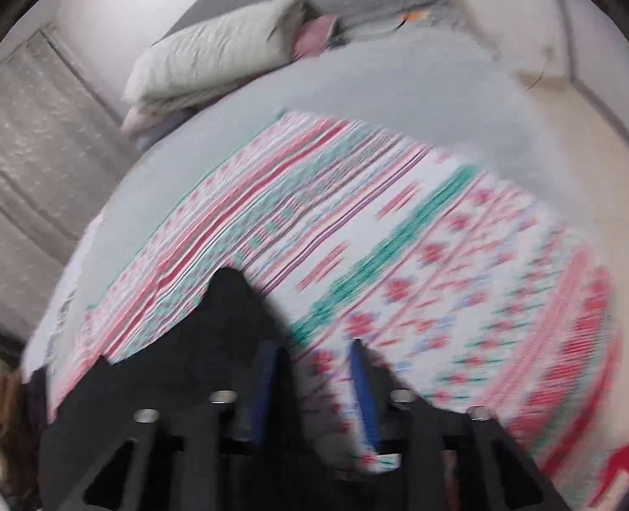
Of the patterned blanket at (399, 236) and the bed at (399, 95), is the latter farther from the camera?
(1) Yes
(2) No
1
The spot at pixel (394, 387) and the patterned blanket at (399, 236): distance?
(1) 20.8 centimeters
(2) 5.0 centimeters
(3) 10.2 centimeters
3
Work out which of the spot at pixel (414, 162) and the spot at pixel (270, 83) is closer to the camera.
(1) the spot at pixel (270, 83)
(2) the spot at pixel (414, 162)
2
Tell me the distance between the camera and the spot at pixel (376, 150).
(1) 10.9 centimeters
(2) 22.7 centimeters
2
